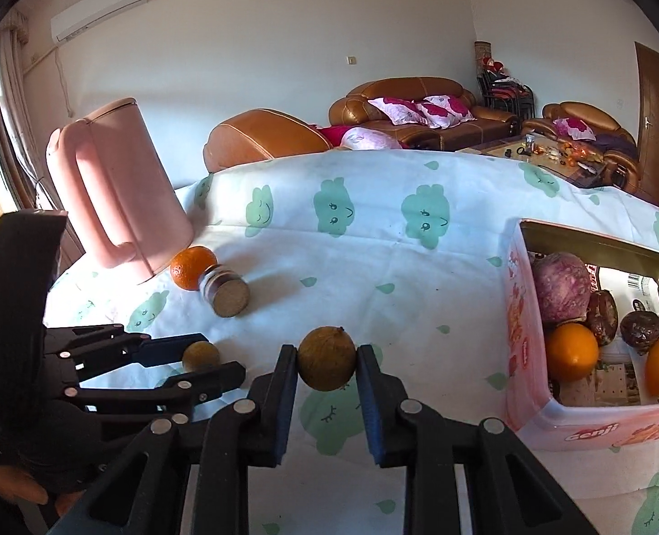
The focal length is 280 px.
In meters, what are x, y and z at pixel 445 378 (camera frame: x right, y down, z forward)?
(0.068, 0.063, 0.141)

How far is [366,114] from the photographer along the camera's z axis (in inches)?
84.29

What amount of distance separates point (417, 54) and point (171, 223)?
3539 mm

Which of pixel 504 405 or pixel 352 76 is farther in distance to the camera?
pixel 352 76

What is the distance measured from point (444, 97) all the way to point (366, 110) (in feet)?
3.343

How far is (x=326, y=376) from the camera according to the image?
107mm

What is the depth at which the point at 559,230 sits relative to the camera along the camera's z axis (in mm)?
158

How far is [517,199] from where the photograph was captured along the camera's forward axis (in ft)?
0.639

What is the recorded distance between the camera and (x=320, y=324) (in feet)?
0.625

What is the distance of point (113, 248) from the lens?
214 millimetres

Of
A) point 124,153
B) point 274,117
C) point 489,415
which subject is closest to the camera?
point 489,415

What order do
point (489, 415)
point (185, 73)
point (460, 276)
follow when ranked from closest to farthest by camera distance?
point (489, 415) < point (460, 276) < point (185, 73)

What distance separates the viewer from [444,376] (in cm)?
14.2

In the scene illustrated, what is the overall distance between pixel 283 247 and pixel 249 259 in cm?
3.7

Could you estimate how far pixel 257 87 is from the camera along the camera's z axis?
6.343ft

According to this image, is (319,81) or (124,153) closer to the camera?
(124,153)

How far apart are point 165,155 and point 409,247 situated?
2.259 metres

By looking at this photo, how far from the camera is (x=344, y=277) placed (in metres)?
0.225

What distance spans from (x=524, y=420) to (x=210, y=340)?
0.209 metres

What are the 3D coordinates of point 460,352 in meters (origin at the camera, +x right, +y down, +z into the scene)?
(0.082, 0.052, 0.153)

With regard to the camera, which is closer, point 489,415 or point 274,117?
point 489,415

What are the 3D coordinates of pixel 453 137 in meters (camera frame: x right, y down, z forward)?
(1.037, -1.096, 1.983)

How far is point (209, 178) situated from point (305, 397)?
1.109 feet
